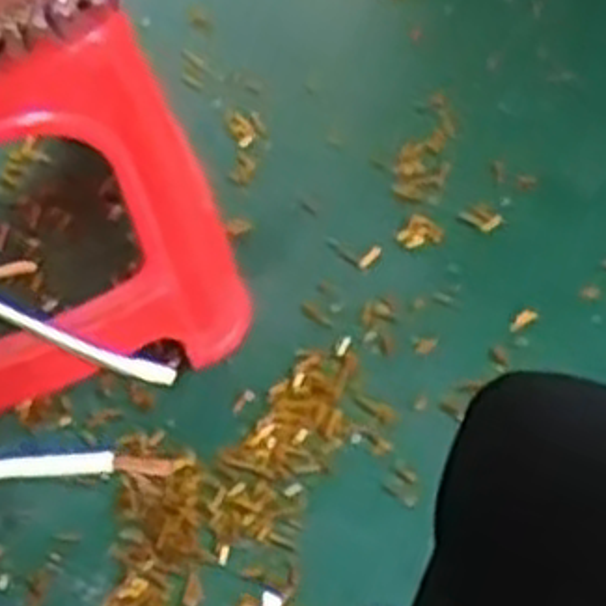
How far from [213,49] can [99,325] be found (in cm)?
45.1

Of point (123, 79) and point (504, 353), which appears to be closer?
point (123, 79)

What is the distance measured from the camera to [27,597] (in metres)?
1.170

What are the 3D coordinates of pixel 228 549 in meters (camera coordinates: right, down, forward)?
(-0.070, 0.229, 1.199)

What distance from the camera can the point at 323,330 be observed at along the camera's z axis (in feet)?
4.356

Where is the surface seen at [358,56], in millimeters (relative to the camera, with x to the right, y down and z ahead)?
(65, -285, 1519)

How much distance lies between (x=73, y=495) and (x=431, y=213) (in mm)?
489

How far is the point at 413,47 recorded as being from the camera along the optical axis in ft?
4.907

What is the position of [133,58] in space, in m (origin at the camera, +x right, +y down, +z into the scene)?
(-0.140, -0.202, 1.080)

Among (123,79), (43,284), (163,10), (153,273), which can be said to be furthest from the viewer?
(163,10)

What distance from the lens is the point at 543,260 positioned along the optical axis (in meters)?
1.367

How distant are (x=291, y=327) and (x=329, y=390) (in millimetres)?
84

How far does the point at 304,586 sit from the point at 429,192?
468mm

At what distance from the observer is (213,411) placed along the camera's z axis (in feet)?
4.206

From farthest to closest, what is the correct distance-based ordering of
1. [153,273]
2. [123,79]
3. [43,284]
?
[43,284] > [153,273] > [123,79]

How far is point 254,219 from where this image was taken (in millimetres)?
1399

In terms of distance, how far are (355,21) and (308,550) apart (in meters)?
0.657

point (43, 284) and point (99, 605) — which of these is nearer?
point (99, 605)

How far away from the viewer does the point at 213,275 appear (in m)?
1.249

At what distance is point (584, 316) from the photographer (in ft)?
4.391

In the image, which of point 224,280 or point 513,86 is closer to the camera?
point 224,280

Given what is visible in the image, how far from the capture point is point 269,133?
147.5 cm

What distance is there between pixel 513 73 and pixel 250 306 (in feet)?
1.468
